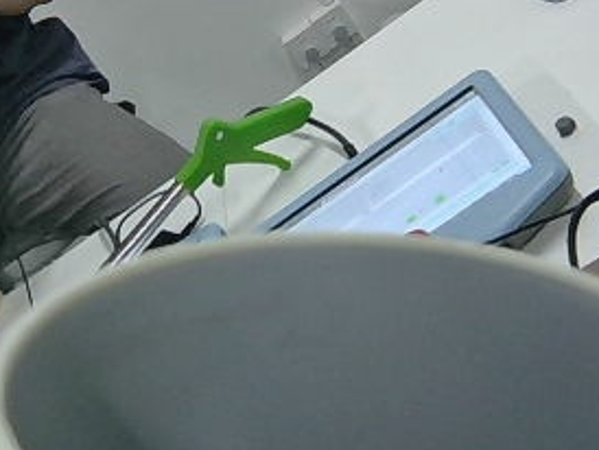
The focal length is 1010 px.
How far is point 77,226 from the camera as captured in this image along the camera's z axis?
143.6 cm

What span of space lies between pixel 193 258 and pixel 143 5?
7.626ft

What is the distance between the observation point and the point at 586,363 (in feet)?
0.469

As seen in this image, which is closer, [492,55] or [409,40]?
[492,55]

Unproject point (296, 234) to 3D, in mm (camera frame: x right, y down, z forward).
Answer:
(-1, 1, 151)

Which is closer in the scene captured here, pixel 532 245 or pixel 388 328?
pixel 388 328

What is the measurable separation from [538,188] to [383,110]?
1.078 ft

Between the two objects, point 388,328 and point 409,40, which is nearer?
point 388,328

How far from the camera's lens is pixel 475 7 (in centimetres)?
108.7

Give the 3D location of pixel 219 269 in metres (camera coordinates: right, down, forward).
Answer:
(-0.012, 0.006, 0.148)

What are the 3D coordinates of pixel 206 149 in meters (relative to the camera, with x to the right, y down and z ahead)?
(-0.093, -0.076, 1.010)

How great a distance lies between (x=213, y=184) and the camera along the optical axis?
3.794ft

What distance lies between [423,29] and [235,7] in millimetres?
1361

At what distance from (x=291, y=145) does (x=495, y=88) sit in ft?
0.973

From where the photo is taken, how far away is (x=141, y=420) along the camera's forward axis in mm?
148

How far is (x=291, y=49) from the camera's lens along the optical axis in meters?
2.462

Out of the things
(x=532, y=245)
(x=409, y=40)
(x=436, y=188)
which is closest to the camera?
(x=532, y=245)

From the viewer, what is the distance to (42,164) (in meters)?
1.438

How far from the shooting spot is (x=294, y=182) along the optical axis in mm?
1045

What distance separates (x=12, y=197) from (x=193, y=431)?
4.524 feet

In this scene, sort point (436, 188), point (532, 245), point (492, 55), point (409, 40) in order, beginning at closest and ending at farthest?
point (532, 245)
point (436, 188)
point (492, 55)
point (409, 40)

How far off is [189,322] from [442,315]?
0.037 metres

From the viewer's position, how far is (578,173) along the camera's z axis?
0.779 meters
